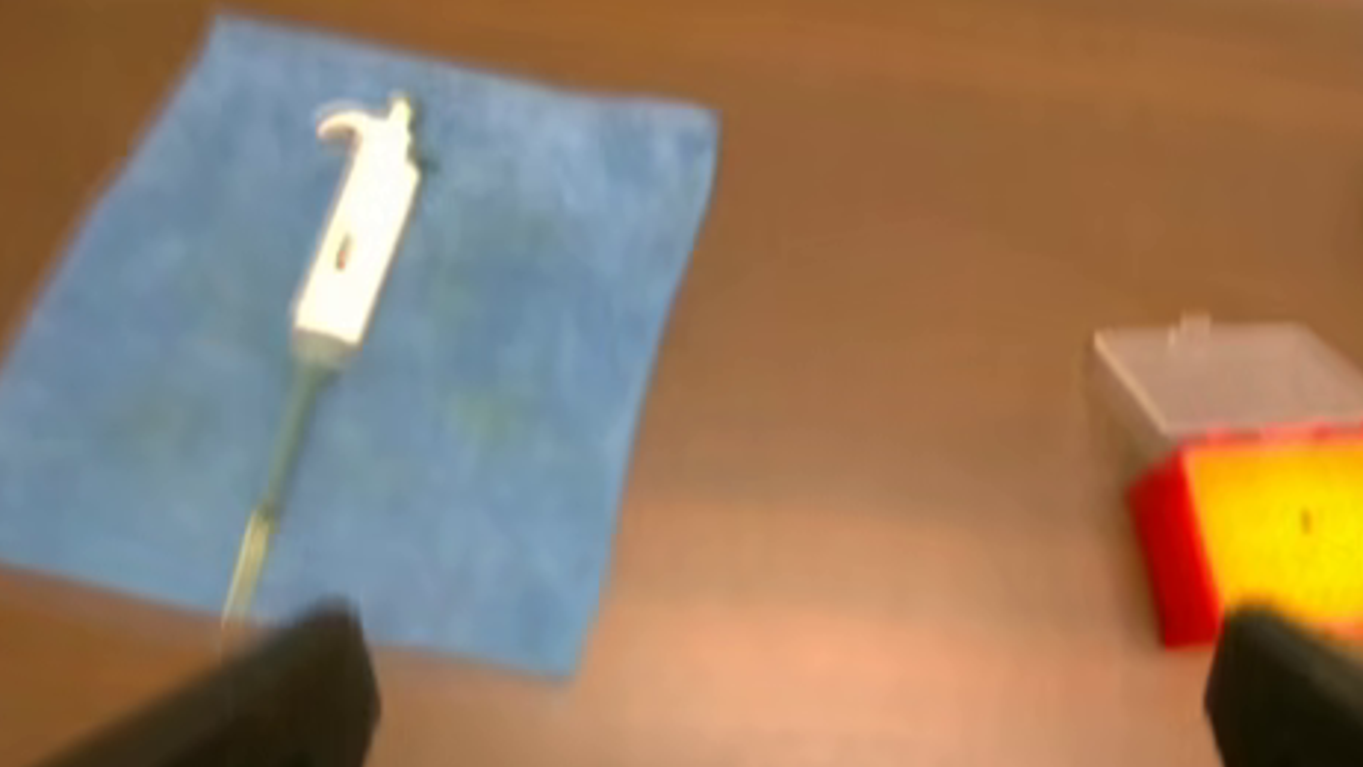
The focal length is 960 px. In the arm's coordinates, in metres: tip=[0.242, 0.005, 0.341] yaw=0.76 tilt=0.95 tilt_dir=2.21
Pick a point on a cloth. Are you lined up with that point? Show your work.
Cloth: pixel (95, 482)
Going straight down, the gripper lands at: (672, 762)
Offset right in the image ≈ -0.267 m
Offset up in the image ≈ 0.101 m
Image right, in the arm's axes = (cos(yaw), sin(yaw)) = (cos(0.76), sin(0.76)) = (0.725, 0.689)
Image up, in the arm's axes = (-sin(yaw), cos(yaw)) = (-0.689, 0.725)
Move = offset right · image right + offset up · image up = -0.267 · (0.725, 0.689) + 0.101 · (-0.689, 0.725) = (-0.263, -0.111) m
Goal = tip + move = (0.242, 0.005) + (-0.263, -0.111) = (-0.021, -0.106) m
Distance to move = √((-0.263)² + (-0.111)²) = 0.285 m
Lined up (within 0.02 m)? 0.285 ≥ 0.02, so no
